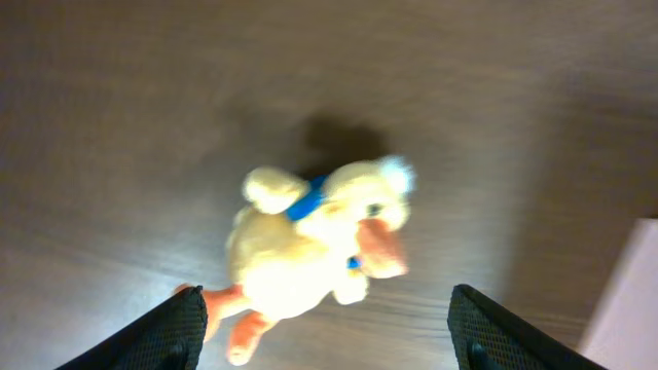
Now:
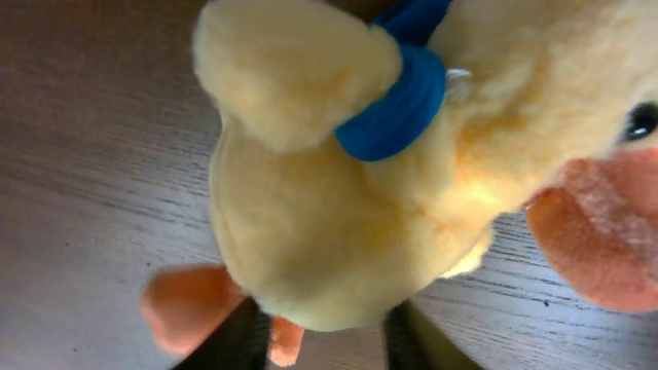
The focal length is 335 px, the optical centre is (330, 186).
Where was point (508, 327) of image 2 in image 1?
[399, 333]
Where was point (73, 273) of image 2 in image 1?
[121, 323]
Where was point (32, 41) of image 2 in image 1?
[141, 181]
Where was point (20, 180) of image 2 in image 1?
[104, 257]
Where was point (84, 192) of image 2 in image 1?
[147, 263]
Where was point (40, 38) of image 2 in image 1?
[146, 179]
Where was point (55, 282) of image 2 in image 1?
[103, 332]
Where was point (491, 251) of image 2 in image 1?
[381, 285]
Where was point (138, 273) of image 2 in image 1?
hidden
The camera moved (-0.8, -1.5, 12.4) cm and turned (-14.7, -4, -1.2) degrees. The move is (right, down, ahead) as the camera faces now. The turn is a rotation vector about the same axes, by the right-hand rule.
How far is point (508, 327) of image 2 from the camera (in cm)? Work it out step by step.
In image 1: (399, 333)
Lens distortion: small
Without the rotation = (399, 333) rotated by (14.7, 4, 1.2) degrees = (416, 242)
Disparity in x = 416 - 508 = -92 px
Pixels from centre = 416 - 330 = 86 px
Depth = (focal length * move right - pixels from centre * move ahead) / disparity = (335 * (-0.8) - 86 * 12.4) / (-92) = (-268 - 1066.4) / (-92) = -1334.4 / (-92) = 14.5 cm
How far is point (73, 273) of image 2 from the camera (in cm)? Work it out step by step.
In image 1: (121, 323)
Lens distortion: small
Without the rotation = (121, 323) rotated by (14.7, 4, 1.2) degrees = (162, 223)
Disparity in x = 162 - 73 = 89 px
Pixels from centre = 162 - 330 = -168 px
Depth = (focal length * move right - pixels from centre * move ahead) / disparity = (335 * (-0.8) - (-168) * 12.4) / 89 = (-268 - (-2083.2)) / 89 = 1815.2 / 89 = 20.4 cm
